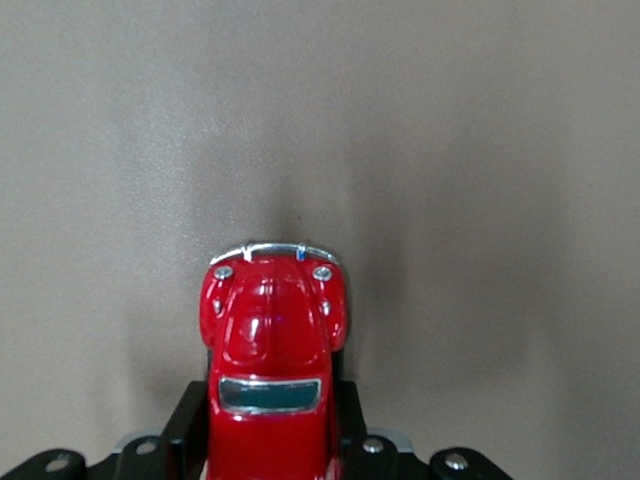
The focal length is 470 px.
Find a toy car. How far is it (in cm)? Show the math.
Position in the image: (274, 308)
Edges: (209, 378), (332, 378)
Size in pixels = 332 − 209 = 123 px
Physical size ≈ 3.6 cm
Distance = focal length × physical size ÷ size in pixels = 470 × 3.6 ÷ 123 = 13.8 cm
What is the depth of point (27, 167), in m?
0.153
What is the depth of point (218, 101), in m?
0.152
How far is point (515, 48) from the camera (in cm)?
15.2
